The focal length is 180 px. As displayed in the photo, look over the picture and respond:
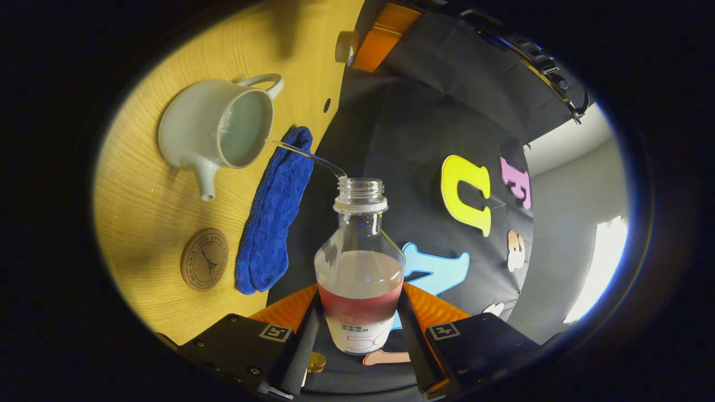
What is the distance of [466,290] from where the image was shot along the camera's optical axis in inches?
20.35

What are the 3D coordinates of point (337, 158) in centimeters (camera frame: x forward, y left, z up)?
(57.6, 7.1, 18.0)

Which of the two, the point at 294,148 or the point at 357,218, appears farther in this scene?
the point at 294,148

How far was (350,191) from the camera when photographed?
0.327ft

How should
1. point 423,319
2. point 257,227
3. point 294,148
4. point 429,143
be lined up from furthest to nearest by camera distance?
point 429,143 > point 294,148 > point 257,227 > point 423,319

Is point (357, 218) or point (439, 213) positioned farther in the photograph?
point (439, 213)

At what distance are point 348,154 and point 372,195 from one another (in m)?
0.518

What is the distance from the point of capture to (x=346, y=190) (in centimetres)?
10.1

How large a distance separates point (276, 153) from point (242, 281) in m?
0.253

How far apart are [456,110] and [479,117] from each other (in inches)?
6.18

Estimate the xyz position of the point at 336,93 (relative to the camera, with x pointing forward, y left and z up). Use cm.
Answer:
(52.1, 7.9, 46.0)

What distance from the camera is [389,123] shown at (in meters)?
0.609

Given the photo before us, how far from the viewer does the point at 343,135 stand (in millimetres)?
575

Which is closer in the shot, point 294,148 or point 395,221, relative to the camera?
point 294,148

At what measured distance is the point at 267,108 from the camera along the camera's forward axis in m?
0.100

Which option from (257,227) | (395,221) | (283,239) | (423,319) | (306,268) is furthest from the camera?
(395,221)

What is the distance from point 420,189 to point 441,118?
1.367 ft

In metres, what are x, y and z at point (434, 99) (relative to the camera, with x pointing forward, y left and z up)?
(0.654, -0.368, 0.577)

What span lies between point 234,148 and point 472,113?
102.5 cm

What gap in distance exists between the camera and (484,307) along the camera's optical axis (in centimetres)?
51.0

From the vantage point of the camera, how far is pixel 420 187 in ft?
1.939

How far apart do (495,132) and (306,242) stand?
1105mm

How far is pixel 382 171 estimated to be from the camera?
586 mm
